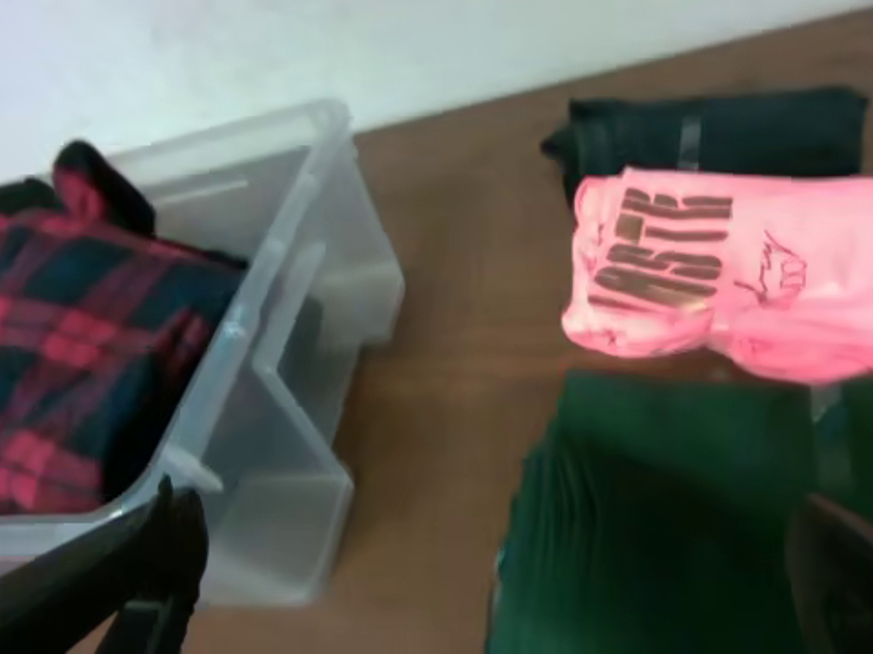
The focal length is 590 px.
- In this picture, the black garment at (717, 126) is left of the gripper or right?
- right
- How far do I shift left or right to line up with the red plaid shirt at (44, 364)?
- 0.229 m left
- Compute the distance along the gripper's forward axis from the finger tips to the pink shirt at (746, 273).
- 0.221 m
- Please tell me if, in the camera image, the end effector must shift up or down to be aimed at the black garment at (717, 126).
- up
- Measure the sideways offset of the container at (311, 393) from the jaws.
- 0.111 m left
- Left or right: which way must the jaws travel to line up with the green garment at (682, 518)?
- right
